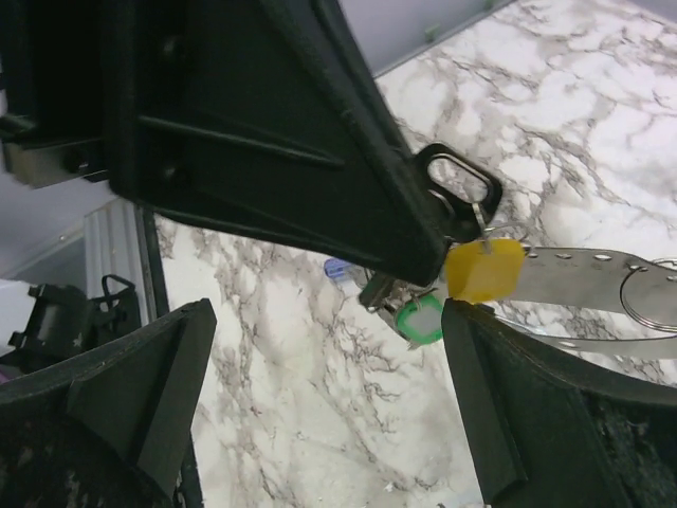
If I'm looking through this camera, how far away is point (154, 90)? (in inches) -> around 3.7in
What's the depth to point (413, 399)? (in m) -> around 0.383m
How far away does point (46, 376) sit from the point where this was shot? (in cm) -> around 8.2cm
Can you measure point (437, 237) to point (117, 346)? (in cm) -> around 8.1cm
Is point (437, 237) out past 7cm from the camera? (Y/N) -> Y
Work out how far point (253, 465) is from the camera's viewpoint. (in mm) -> around 401mm
